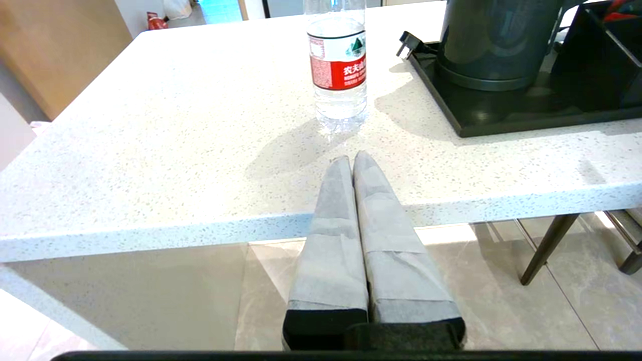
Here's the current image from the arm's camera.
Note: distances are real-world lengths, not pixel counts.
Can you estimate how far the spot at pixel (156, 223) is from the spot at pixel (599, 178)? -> Somewhere around 437 millimeters.
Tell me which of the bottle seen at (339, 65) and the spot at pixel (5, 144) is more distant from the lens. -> The spot at pixel (5, 144) lies farther out.
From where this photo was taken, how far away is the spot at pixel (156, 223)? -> The depth is 314 millimeters.
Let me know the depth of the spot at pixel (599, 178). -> Its depth is about 309 millimeters.
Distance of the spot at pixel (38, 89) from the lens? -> I'd say 1353 millimeters.
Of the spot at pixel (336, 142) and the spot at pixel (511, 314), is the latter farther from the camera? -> yes
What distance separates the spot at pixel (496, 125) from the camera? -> About 356 millimeters from the camera.
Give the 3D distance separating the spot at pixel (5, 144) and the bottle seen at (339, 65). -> Straight line: 1407 millimeters.
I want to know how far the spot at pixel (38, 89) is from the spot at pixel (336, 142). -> That's roughly 1594 millimeters.
